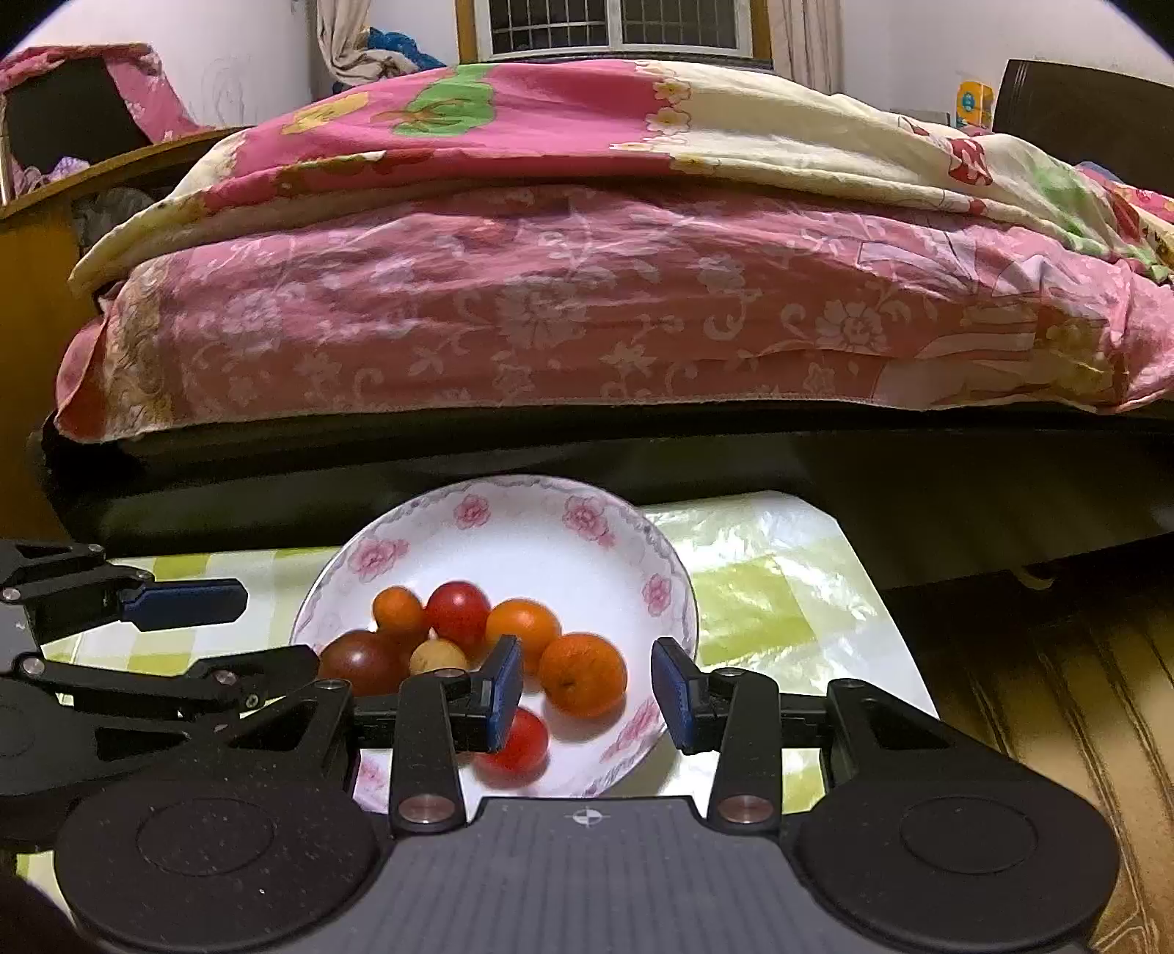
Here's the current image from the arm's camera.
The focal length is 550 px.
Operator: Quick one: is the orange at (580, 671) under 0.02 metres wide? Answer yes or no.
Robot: no
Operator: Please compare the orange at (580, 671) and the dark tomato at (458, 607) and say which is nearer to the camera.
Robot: the orange
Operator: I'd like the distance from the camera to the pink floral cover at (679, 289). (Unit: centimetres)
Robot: 24.5 centimetres
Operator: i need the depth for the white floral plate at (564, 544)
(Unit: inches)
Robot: 10.8 inches
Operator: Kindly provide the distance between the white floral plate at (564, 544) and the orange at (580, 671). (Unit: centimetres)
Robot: 8.8 centimetres
